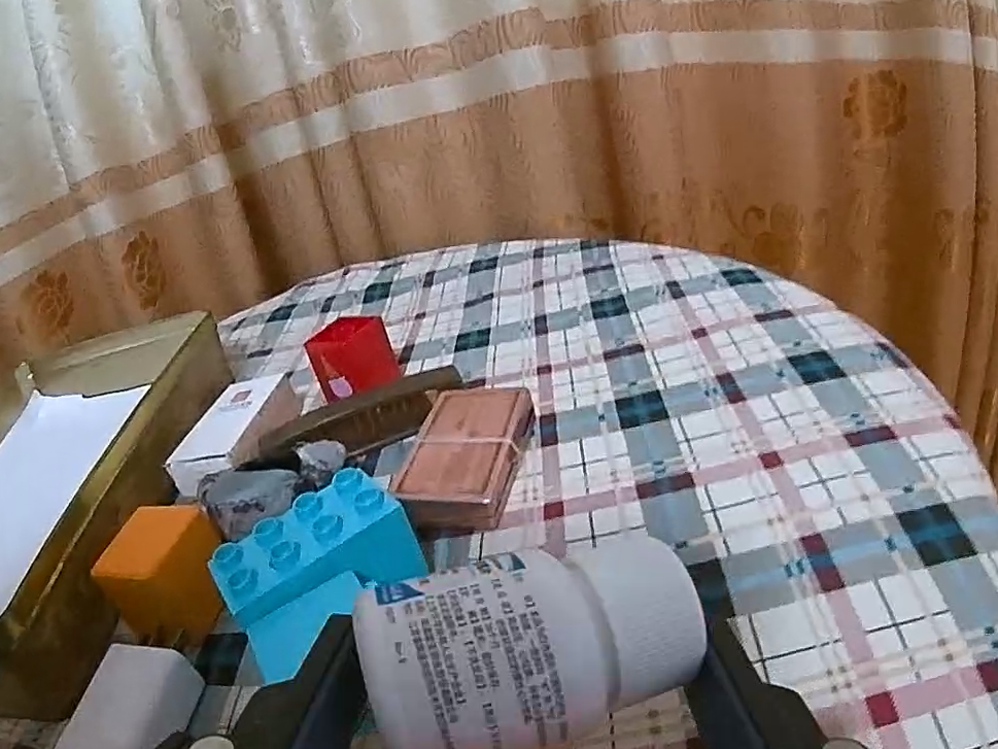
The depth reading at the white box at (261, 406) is 12.0 inches.
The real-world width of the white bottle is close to 1.3 inches.
